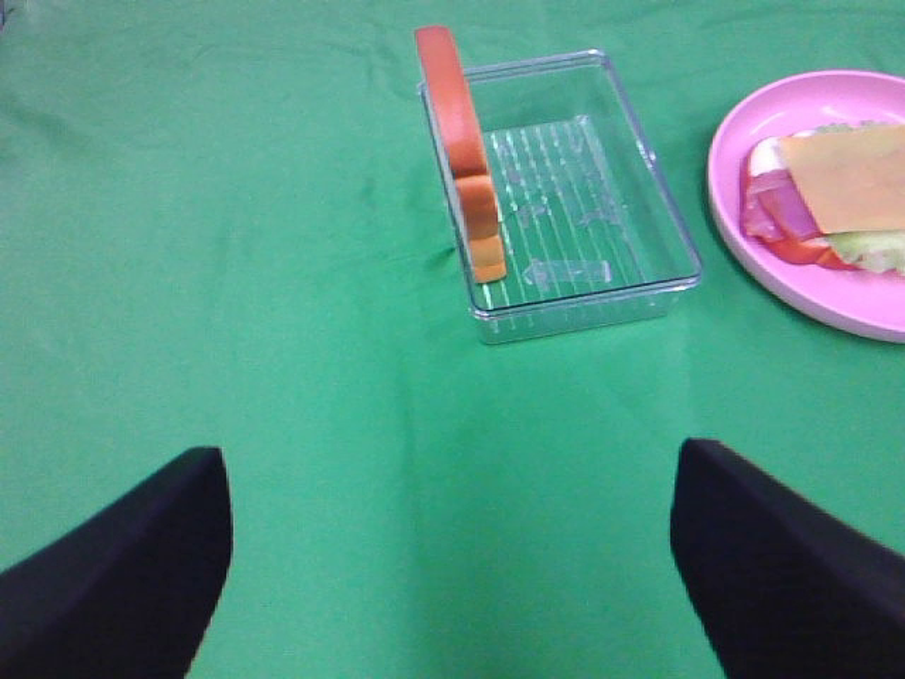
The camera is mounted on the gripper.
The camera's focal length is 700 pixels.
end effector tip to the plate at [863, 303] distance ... 16 inches.
